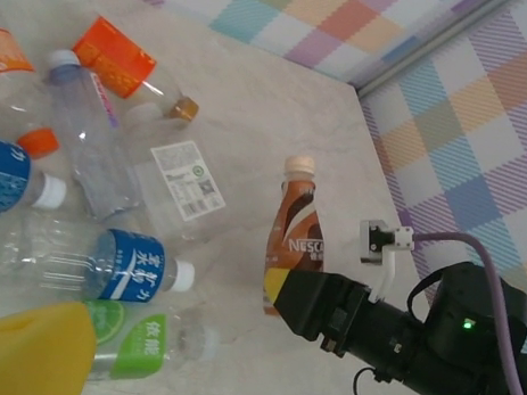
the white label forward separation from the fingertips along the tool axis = 34.2 cm
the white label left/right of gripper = Left
